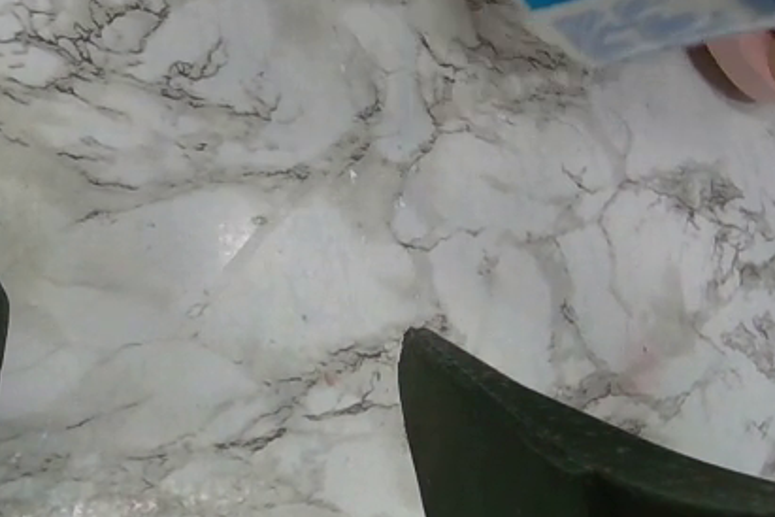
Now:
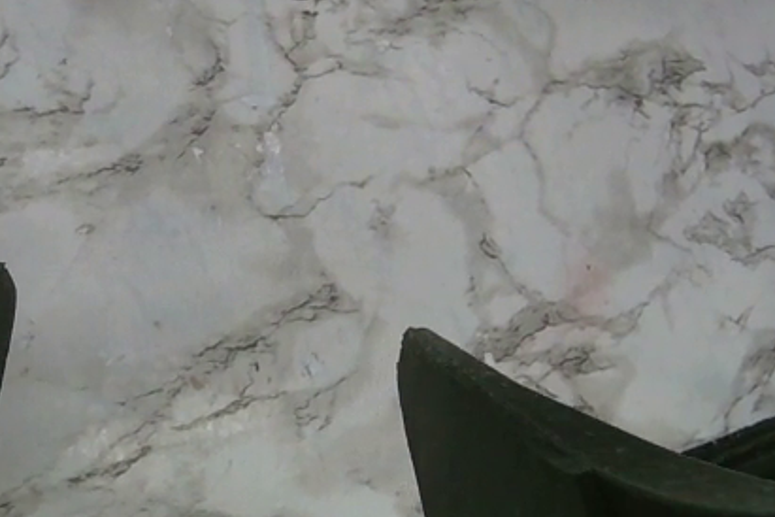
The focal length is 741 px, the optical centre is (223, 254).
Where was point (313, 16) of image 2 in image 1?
[452, 82]
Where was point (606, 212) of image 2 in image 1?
[661, 303]
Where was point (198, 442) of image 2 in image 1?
[324, 434]
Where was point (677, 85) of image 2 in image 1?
[722, 206]
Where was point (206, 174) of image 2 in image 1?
[357, 195]
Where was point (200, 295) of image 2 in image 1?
[341, 300]
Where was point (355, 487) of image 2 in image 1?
hidden
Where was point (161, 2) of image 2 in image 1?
[339, 43]
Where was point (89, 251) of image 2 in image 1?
[259, 240]
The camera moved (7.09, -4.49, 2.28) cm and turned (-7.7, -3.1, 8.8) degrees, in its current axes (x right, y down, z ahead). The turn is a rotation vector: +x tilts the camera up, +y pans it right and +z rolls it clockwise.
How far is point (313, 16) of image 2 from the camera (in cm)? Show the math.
In image 1: (452, 82)
Lens distortion: small
Without the rotation = (452, 82) rotated by (7.7, 3.1, -8.8) degrees = (469, -70)
Shift in x = 469 - 313 = 156 px
Pixels from centre = 469 - 223 = 246 px
Depth = (focal length * move right - pixels from centre * move ahead) / shift = (741 * 7.09 - 246 * 2.28) / 156 = (5253.69 - 560.88) / 156 = 4692.81 / 156 = 30.1 cm
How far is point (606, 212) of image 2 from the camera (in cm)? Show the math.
In image 1: (661, 303)
Lens distortion: small
Without the rotation = (661, 303) rotated by (7.7, 3.1, -8.8) degrees = (715, 130)
Shift in x = 715 - 606 = 109 px
Pixels from centre = 715 - 223 = 492 px
Depth = (focal length * move right - pixels from centre * move ahead) / shift = (741 * 7.09 - 492 * 2.28) / 109 = (5253.69 - 1121.76) / 109 = 4131.93 / 109 = 37.9 cm
